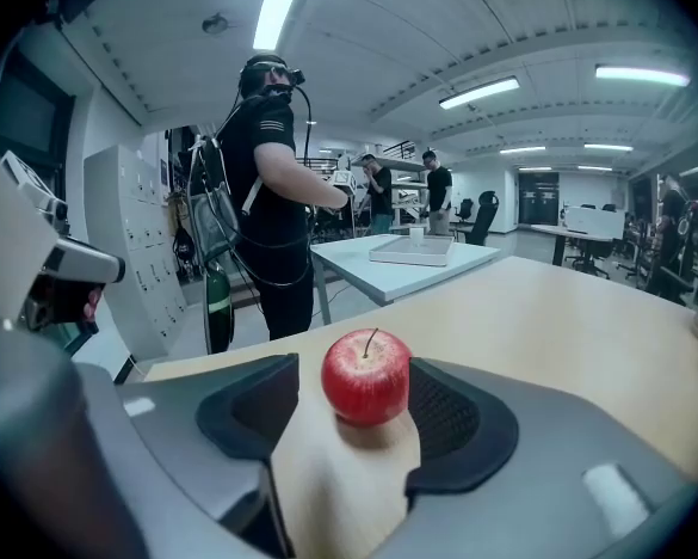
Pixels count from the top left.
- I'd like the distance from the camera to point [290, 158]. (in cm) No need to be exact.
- The camera is 43 centimetres from point [290, 158].
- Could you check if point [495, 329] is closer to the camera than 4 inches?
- no
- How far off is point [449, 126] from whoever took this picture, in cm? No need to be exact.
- Around 294 centimetres.
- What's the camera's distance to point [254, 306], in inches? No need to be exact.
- 84 inches or so.
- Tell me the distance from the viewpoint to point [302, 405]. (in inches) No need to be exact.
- Depth: 6 inches.
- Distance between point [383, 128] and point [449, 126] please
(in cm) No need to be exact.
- 160 centimetres or so.
